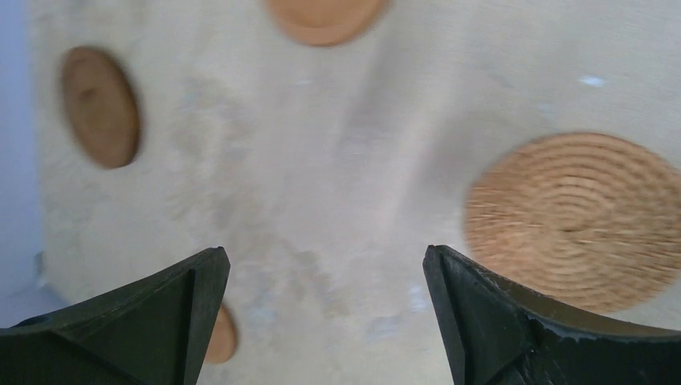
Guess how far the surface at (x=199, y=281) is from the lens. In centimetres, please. The surface at (x=199, y=281) sits about 12.0 centimetres away.
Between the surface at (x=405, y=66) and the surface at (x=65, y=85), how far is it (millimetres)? They're about 325 millimetres apart.
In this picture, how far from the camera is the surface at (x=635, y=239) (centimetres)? It's roughly 16.4 centimetres from the lens.
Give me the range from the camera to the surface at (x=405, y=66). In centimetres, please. Close to 19.1 centimetres.
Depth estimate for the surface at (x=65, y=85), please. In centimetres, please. The surface at (x=65, y=85) sits about 32.0 centimetres away.
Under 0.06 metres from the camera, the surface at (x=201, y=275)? no
